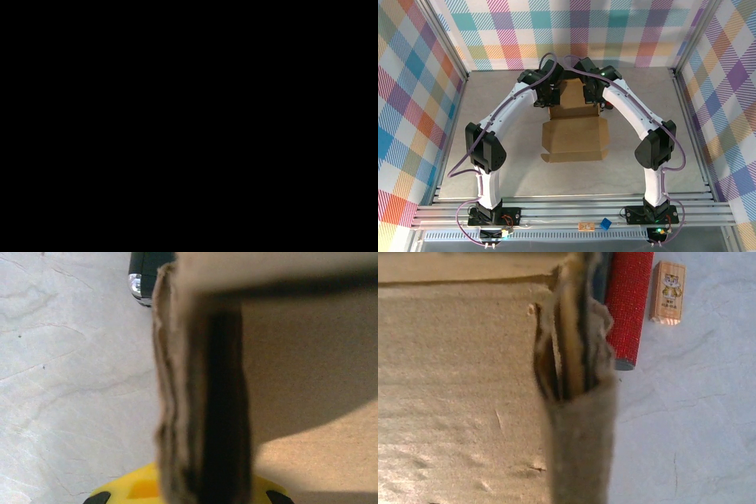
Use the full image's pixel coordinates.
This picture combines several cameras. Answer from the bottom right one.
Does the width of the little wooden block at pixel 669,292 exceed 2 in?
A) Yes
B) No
B) No

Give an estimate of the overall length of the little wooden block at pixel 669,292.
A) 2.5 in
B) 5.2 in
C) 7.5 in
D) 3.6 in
A) 2.5 in

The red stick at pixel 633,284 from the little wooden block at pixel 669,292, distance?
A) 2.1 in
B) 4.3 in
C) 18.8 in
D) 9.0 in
A) 2.1 in

